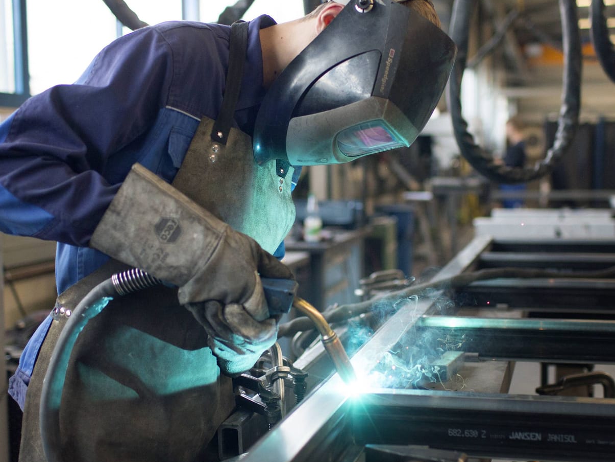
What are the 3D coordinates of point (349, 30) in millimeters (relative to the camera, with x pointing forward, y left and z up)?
(1162, -70, 328)

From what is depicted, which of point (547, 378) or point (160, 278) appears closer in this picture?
point (160, 278)

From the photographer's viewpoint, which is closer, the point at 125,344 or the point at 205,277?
the point at 205,277

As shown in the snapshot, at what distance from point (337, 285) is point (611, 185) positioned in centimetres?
284

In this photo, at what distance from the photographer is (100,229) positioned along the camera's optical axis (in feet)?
3.32

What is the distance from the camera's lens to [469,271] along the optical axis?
221cm

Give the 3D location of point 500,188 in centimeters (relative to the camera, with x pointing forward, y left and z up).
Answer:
(915, -256, 56)

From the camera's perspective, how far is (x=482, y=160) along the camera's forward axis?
225 centimetres

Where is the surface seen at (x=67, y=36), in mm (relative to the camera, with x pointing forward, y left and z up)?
(3451, 1131, 922)

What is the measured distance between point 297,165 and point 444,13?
695cm

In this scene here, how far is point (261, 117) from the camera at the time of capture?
4.08ft

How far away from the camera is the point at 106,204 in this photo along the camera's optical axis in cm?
100

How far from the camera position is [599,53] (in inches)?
83.8

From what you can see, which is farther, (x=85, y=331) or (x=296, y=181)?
(x=296, y=181)

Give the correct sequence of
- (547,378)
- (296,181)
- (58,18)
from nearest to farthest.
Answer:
(296,181)
(547,378)
(58,18)

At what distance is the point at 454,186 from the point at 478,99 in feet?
16.3

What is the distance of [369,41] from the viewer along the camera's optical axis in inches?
45.2

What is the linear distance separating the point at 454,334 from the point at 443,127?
5625 millimetres

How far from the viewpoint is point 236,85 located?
1.21m

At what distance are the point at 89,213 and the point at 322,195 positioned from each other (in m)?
5.32

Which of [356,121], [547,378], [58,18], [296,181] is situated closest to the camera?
[356,121]

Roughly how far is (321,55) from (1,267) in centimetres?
131

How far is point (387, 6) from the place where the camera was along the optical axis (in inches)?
45.2
